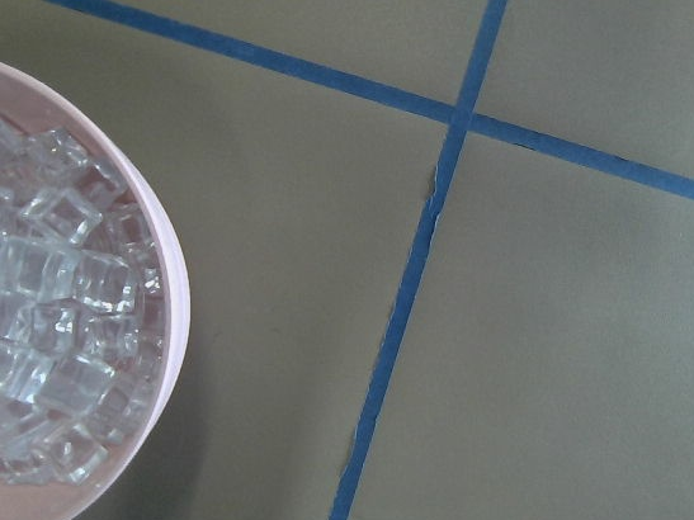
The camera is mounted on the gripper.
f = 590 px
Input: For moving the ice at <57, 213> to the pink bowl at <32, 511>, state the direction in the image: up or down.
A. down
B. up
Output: A
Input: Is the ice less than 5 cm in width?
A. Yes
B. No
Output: A
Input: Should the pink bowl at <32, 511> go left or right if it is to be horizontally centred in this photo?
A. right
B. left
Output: A
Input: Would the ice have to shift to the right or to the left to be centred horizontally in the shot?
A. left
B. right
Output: B
